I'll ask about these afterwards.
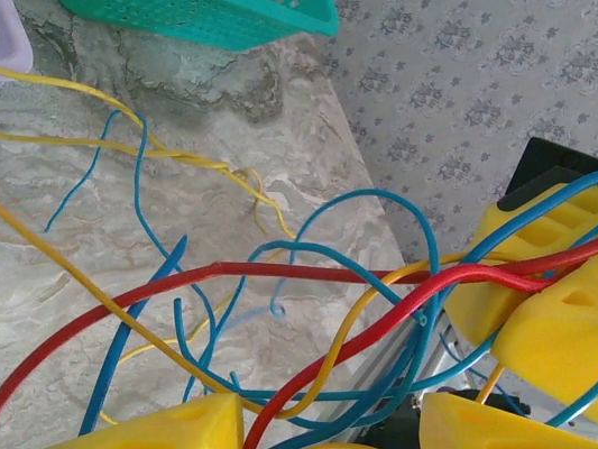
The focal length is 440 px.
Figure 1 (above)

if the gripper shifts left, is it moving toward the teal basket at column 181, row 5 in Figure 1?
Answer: Yep.
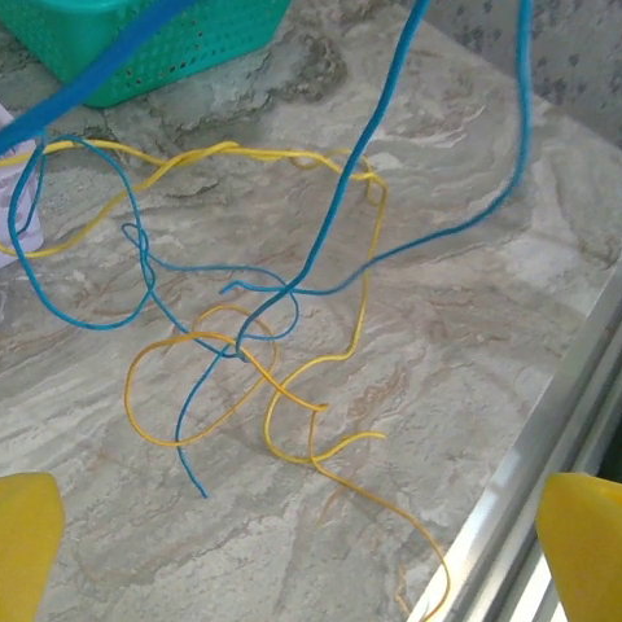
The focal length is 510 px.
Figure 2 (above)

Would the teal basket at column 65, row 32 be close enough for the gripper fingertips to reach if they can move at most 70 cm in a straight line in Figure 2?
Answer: Yep.
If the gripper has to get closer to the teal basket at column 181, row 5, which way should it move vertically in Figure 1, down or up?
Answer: up
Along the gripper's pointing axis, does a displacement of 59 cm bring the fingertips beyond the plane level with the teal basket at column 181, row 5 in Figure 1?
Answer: Yep.
